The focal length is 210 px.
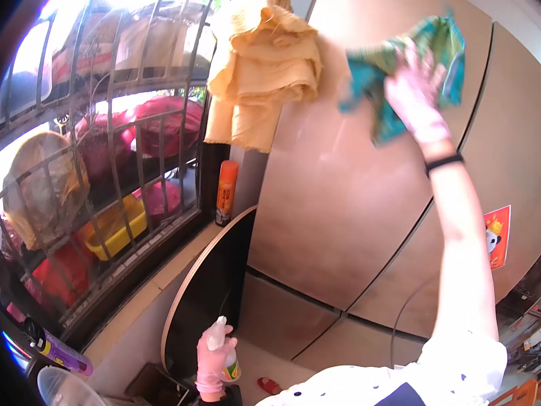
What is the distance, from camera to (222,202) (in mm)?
777

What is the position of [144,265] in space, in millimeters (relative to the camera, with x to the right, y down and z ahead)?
(-464, 220, 634)

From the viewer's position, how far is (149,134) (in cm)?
63.9

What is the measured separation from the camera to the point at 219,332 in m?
0.382

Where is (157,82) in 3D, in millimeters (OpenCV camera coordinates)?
(-326, -331, 448)

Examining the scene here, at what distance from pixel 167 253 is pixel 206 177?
31.1 cm

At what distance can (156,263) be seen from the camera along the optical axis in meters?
0.646

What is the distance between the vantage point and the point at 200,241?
2.496 ft

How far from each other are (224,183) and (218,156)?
0.100 meters

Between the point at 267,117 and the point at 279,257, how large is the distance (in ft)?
1.371

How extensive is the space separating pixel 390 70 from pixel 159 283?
0.812 metres

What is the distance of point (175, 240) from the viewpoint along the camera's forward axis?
0.739 meters

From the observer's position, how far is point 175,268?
64.0cm

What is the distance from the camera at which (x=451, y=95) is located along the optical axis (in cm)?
21.6

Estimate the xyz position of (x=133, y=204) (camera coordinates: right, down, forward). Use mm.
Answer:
(-568, 2, 725)

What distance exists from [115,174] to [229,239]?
1.588 ft

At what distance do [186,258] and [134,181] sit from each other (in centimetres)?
40.3

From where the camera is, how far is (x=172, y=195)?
2.906 feet
